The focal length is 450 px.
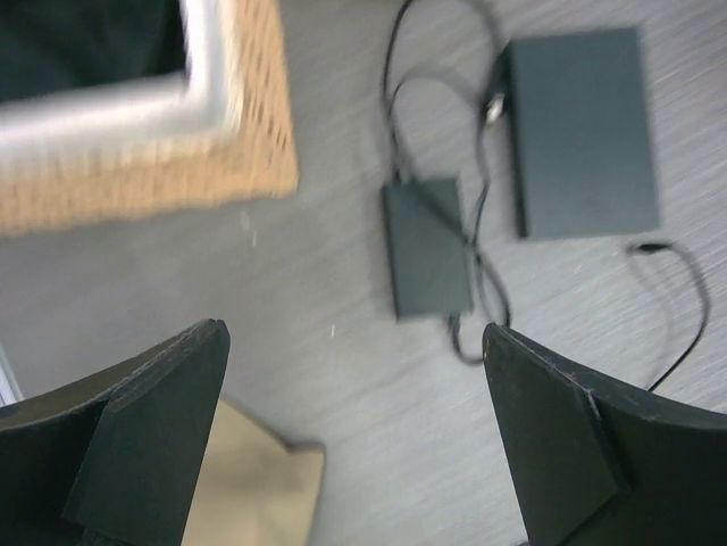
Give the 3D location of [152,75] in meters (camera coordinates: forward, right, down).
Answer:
(0.306, -0.147, -0.138)

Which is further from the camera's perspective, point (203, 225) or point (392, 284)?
point (203, 225)

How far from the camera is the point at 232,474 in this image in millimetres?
329

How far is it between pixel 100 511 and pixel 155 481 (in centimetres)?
2.1

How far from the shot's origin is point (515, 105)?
34.3 cm

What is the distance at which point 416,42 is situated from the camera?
0.374 metres

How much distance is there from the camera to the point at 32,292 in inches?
15.00

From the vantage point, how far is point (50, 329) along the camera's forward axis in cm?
37.9

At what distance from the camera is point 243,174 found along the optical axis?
1.001 ft

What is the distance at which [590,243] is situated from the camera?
358 mm

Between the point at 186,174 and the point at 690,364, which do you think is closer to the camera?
the point at 186,174

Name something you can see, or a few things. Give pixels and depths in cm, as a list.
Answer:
- small plug [496,105]: 35.2 cm
- adapter [428,253]: 33.0 cm

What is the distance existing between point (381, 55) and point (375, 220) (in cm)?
14.1

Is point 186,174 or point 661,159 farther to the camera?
point 661,159

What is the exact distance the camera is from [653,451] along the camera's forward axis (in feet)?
0.210

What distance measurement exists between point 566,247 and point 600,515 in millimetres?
313

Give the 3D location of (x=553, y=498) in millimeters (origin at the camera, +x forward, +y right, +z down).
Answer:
(97, 42, 49)

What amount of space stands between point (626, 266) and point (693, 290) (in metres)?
0.055
